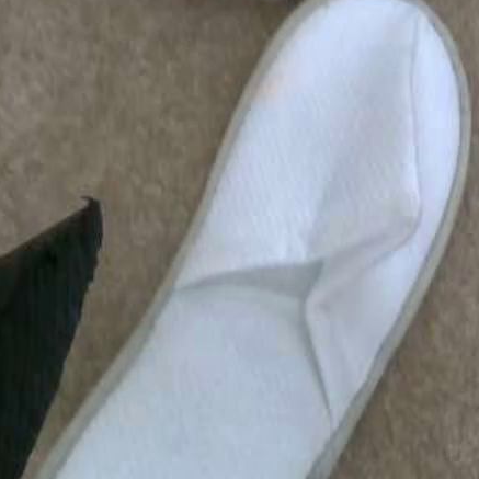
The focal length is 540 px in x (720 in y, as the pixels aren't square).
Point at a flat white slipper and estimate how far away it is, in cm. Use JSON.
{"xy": [298, 289], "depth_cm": 22.2}
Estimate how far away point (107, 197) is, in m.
0.25
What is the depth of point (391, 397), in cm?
23.8
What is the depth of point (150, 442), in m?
0.20
